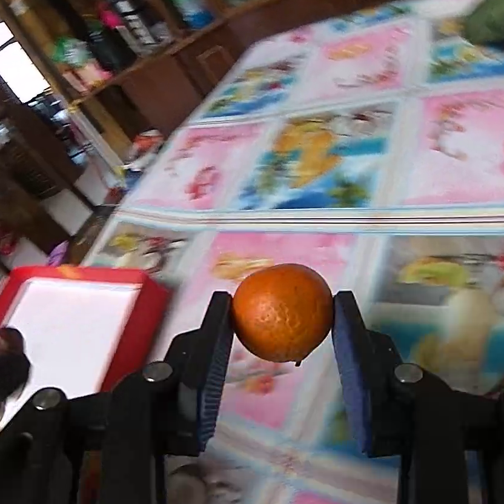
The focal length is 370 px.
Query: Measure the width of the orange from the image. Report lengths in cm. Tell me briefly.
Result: 3.1 centimeters, roughly.
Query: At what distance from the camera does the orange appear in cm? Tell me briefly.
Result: Approximately 10.6 centimeters.
